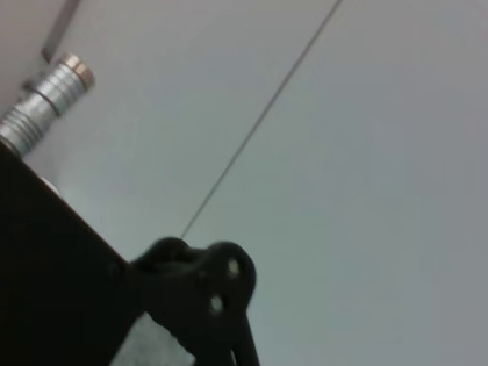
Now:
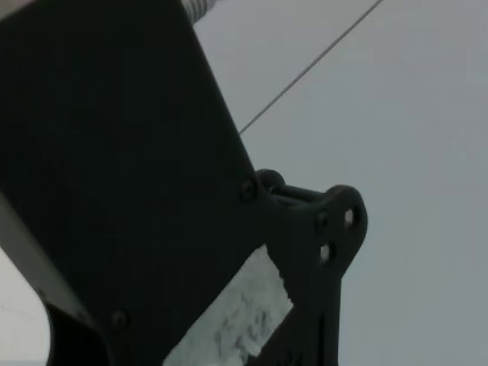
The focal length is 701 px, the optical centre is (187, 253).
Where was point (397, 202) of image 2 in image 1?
[372, 218]
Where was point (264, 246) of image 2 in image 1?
[146, 314]
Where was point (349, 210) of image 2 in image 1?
[232, 261]
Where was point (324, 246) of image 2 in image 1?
[215, 298]
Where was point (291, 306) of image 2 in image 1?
[192, 358]
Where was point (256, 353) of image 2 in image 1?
out of view
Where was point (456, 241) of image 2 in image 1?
[432, 243]
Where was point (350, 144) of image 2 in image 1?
[318, 173]
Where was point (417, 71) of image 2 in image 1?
[363, 91]
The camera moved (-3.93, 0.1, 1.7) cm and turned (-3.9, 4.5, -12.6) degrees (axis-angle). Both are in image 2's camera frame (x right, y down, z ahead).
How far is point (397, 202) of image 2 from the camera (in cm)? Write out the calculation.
Same point in image 1: (372, 218)
Lens distortion: small
Without the rotation = (372, 218) rotated by (3.9, -4.5, 12.6) degrees = (323, 206)
Disparity in x = 323 − 397 = -74 px
Pixels from centre = 323 − 187 = 136 px
Depth = (focal length × move right − pixels from centre × move ahead) / disparity = (701 × (-3.93) − 136 × 1.7) / (-74) = (-2754.93 − 231.2) / (-74) = -2986.13 / (-74) = 40.4 cm
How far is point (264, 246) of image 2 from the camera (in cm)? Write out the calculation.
Same point in image 1: (146, 314)
Lens distortion: small
Without the rotation = (146, 314) rotated by (3.9, -4.5, 12.6) degrees = (84, 250)
Disparity in x = 84 − 264 = -180 px
Pixels from centre = 84 − 187 = -103 px
Depth = (focal length × move right − pixels from centre × move ahead) / disparity = (701 × (-3.93) − (-103) × 1.7) / (-180) = (-2754.93 − (-175.1)) / (-180) = -2579.83 / (-180) = 14.3 cm
